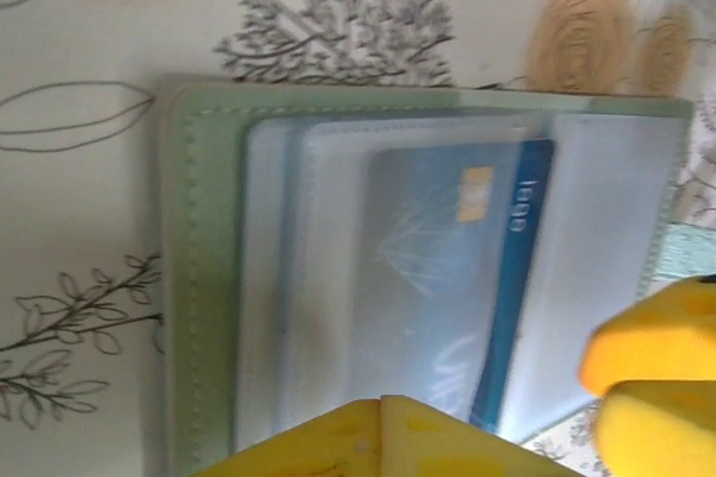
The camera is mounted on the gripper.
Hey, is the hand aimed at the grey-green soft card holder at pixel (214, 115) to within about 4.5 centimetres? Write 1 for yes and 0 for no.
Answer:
0
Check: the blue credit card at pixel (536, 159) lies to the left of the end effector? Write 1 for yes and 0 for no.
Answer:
0
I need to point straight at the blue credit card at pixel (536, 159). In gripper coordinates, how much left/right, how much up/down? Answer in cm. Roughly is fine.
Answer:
It's 4 centimetres right and 3 centimetres up in the gripper's frame.
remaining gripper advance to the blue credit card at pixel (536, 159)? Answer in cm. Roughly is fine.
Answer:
Around 5 centimetres to go.
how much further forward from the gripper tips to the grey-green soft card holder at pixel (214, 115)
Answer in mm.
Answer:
Close to 10 millimetres.
